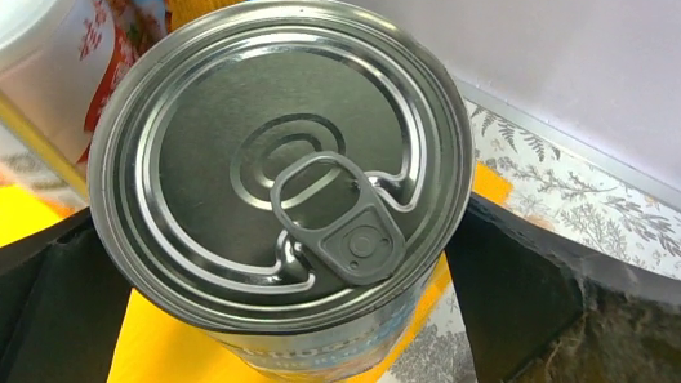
### Could a small leftward step, from the camera's view, help line the gripper up with the white-lidded can at pixel (3, 44)?
1. yes
2. no
1.

### If rows were numbered upward starting from the bottom edge, which of the white-lidded can at pixel (3, 44) or the lid at pixel (281, 166) would be in a higher-numbered row?
1. the white-lidded can
2. the lid
1.

### Trading the positions of the lid at pixel (281, 166) and the white-lidded can at pixel (3, 44), which of them, the white-lidded can at pixel (3, 44) or the lid at pixel (281, 166), moves to the right?
1. the white-lidded can
2. the lid
1.

